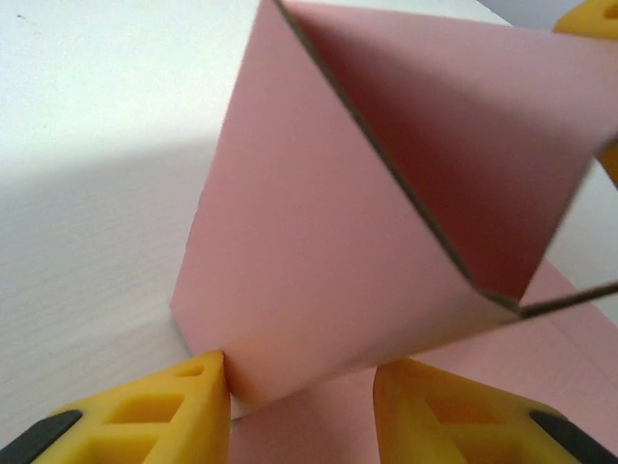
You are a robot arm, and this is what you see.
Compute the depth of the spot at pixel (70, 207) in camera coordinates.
13.5 centimetres.
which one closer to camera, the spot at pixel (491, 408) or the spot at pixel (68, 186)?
The spot at pixel (491, 408).
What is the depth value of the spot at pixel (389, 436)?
7.9 centimetres.
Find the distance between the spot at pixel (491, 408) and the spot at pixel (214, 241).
6.2 centimetres.
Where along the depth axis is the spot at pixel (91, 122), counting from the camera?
16.2 centimetres.
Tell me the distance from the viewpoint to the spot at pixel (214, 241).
8.2 centimetres.
